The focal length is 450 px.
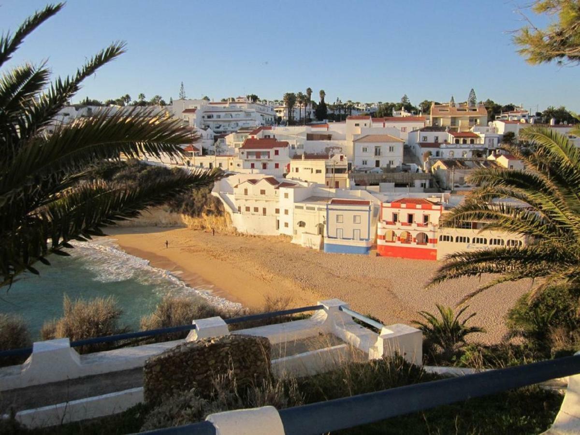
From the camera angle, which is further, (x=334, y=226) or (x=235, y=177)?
(x=235, y=177)

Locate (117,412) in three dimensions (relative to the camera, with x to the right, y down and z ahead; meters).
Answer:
(-2.26, 2.56, 5.83)

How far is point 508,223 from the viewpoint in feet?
28.5

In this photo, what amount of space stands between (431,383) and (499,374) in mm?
385

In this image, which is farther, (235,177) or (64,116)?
(235,177)

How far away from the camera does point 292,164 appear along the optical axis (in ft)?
151

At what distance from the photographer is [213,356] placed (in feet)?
17.8

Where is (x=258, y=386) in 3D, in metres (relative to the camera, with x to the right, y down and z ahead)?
(-0.38, 2.03, 5.34)

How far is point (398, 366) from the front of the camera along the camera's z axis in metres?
5.47

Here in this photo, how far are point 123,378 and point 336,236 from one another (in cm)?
2643

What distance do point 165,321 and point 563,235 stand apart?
9880 mm

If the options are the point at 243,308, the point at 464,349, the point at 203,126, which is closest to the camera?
the point at 464,349

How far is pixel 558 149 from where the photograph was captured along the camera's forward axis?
805 cm

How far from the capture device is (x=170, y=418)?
4.51m

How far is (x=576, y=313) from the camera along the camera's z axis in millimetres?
9570

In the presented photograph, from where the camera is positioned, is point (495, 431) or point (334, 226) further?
point (334, 226)

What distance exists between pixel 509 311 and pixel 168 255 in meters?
26.9

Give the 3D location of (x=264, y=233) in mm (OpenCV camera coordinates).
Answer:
(-2284, 1430, 39312)

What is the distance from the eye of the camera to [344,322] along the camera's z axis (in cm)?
894

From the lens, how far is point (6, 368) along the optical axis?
7.04m

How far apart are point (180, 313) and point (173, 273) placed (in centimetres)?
1763

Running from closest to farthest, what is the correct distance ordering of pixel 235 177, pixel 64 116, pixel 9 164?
1. pixel 9 164
2. pixel 64 116
3. pixel 235 177

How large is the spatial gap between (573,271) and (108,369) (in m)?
7.73
